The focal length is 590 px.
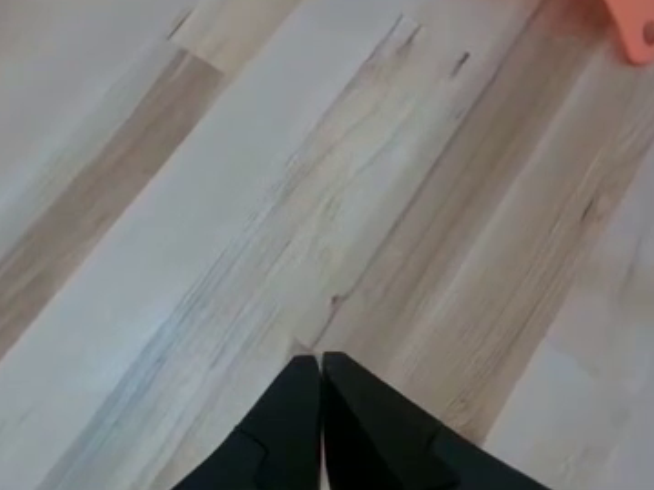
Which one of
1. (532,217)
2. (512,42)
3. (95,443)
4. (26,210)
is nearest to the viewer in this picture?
(95,443)

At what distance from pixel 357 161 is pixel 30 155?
0.14 metres

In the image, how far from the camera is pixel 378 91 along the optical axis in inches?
11.08

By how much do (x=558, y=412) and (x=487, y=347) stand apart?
3.7 centimetres

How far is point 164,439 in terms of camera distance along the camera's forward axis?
0.720 feet

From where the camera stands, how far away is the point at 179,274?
241 mm

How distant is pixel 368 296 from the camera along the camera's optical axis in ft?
0.82

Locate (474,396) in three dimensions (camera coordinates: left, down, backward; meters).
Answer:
(-0.058, 0.061, -0.241)

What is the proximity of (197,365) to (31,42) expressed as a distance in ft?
0.56

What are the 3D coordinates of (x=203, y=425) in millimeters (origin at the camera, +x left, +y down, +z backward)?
(49, 70, -223)

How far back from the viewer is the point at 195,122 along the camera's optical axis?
26.5 centimetres

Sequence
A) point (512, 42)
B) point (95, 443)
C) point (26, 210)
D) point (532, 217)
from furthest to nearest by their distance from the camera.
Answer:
point (512, 42)
point (532, 217)
point (26, 210)
point (95, 443)

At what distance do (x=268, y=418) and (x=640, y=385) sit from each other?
0.22m

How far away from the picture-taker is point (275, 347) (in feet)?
0.78

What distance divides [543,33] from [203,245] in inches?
7.69

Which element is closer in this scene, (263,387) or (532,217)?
(263,387)

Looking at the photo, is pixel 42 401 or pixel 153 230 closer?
pixel 42 401

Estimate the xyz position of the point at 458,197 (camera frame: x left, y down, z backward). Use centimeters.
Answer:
(-5.7, -2.0, -26.9)

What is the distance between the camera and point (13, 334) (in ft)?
0.74

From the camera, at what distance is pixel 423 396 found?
0.24 m

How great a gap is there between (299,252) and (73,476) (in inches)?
4.97

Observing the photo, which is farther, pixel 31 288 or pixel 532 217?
pixel 532 217

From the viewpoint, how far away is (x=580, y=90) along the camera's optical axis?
29.5cm
